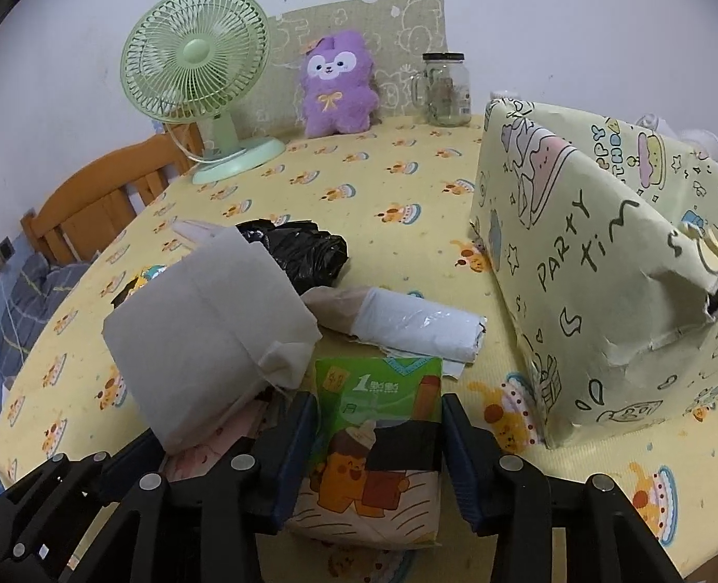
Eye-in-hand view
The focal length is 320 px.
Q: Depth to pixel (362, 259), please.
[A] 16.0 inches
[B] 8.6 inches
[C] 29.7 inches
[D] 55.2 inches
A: [B] 8.6 inches
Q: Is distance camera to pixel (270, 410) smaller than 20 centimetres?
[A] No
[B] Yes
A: [B] Yes
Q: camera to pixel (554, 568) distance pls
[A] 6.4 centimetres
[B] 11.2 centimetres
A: [A] 6.4 centimetres
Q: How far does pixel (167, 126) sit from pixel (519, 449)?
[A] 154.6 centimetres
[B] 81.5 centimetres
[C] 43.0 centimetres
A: [B] 81.5 centimetres
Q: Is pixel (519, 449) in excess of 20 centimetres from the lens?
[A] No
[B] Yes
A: [A] No
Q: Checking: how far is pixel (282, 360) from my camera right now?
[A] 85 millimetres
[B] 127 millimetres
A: [B] 127 millimetres
